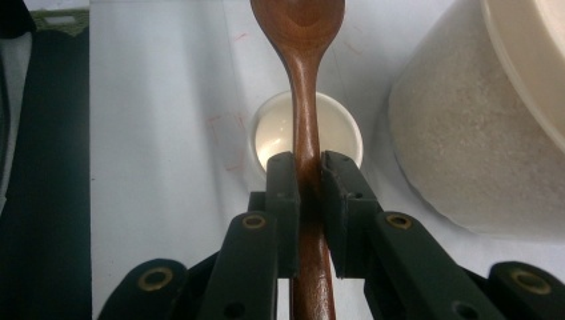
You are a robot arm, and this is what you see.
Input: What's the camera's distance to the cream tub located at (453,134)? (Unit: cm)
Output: 16
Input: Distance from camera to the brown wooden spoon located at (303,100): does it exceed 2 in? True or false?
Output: True
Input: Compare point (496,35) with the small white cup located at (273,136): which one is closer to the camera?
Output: point (496,35)
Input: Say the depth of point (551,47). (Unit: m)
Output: 0.10
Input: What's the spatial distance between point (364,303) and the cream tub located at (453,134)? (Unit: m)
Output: 0.13
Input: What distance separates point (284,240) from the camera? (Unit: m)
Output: 0.07
